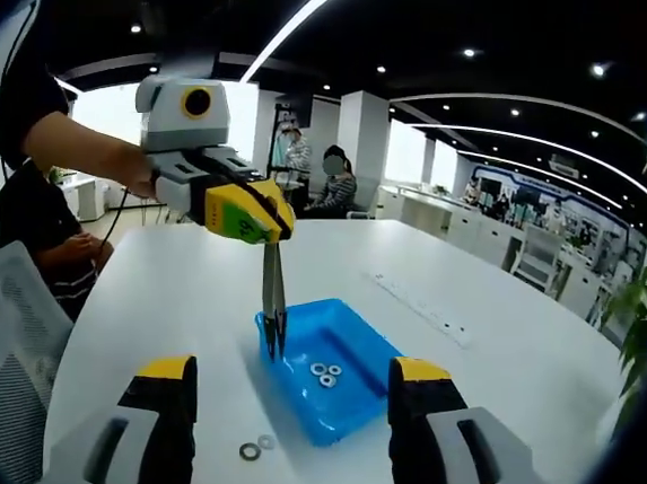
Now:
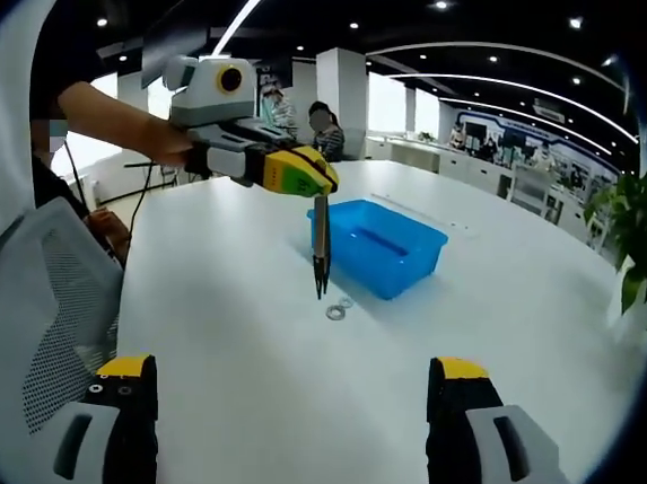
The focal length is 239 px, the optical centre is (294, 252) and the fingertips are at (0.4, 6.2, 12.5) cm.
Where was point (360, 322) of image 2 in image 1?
[275, 469]
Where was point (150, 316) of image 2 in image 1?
[82, 390]
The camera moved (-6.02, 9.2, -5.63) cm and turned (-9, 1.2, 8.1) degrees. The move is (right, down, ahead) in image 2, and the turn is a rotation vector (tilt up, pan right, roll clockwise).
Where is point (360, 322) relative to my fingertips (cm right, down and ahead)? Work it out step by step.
In image 1: (275, 469)
Lens distortion: too large to triangulate
Depth ~ 22.1 cm
Right of the camera ~ 6.5 cm
Down from the camera ~ 6.8 cm
Offset = (right, down, depth) - fingertips = (6.5, 6.8, 22.1) - (0.4, 6.2, 12.5) = (6.1, 0.6, 9.6) cm
Would closing now pinch that exact spot? no
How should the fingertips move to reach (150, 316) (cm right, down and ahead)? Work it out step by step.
In image 1: (82, 390)
Lens distortion: too large to triangulate
Depth ~ 22.4 cm
Right of the camera ~ -16.0 cm
Down from the camera ~ 7.1 cm
Offset = (right, down, depth) - fingertips = (-16.0, 7.1, 22.4) - (0.4, 6.2, 12.5) = (-16.4, 0.9, 9.9) cm
Would closing now pinch that exact spot? no
